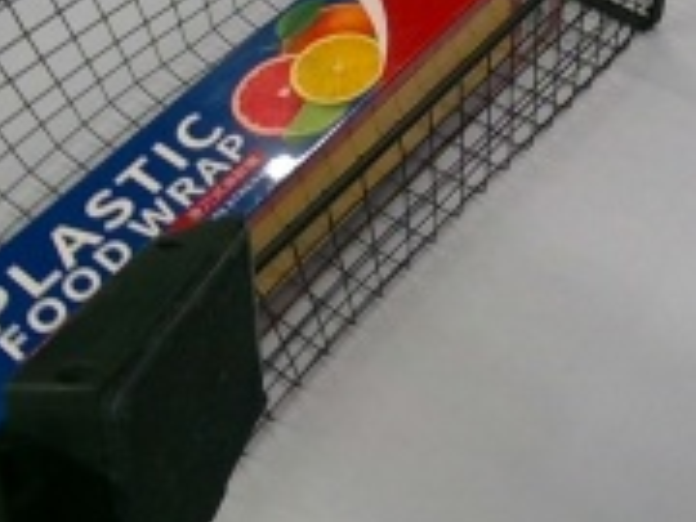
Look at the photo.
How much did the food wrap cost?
I can't tell from the photo.
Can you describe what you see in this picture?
A blue and red box of plastic food wrap with citrus fruit pictured on it sits in a black wire mesh basket on a pale surface, with a dark gripper finger in the lower left.
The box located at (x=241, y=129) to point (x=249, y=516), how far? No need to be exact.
About 0.11 m
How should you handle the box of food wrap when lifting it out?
Grip it gently across its narrow sides so the carton isn't crushed, and lift it clear of the wire mesh.
